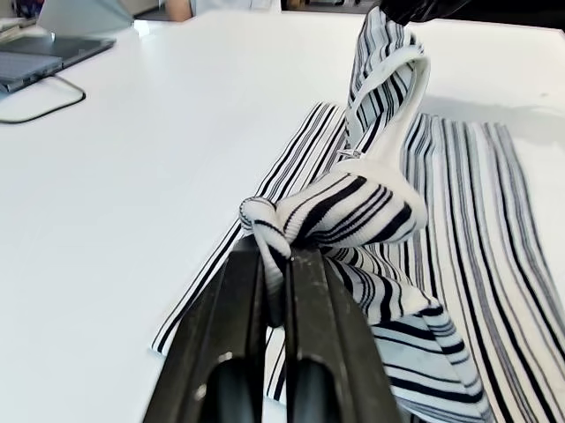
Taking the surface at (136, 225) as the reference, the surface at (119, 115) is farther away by 133mm.
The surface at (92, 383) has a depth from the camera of 158mm.
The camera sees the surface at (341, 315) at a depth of 61mm.
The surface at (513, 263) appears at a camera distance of 195mm.
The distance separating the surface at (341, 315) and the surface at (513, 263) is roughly 205mm.
